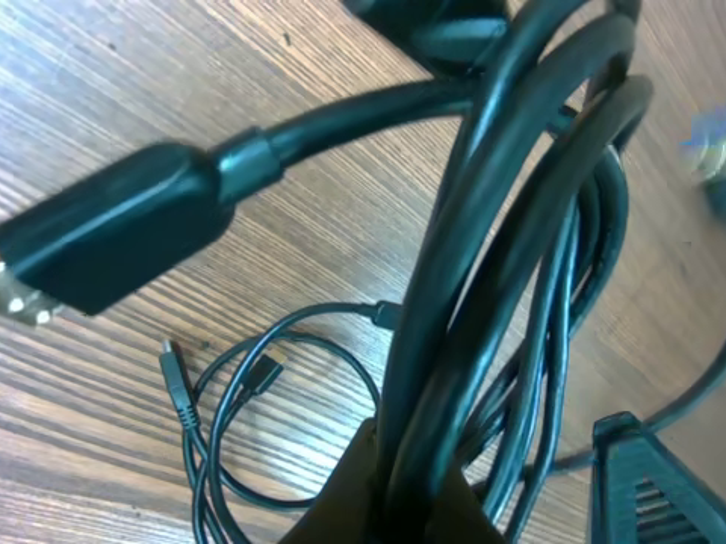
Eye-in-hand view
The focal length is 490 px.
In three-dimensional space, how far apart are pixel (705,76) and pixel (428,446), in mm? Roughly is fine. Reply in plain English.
It's about 496 millimetres.
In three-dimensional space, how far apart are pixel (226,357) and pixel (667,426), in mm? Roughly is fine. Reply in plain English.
It's about 476 millimetres.
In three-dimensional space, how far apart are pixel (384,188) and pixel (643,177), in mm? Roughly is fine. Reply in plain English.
It's about 249 millimetres.
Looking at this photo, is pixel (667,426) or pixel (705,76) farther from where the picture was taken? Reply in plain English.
That would be pixel (667,426).
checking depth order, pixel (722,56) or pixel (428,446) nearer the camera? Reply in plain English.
Pixel (428,446) is nearer.
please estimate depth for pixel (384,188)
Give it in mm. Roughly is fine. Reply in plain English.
That's 321 millimetres.
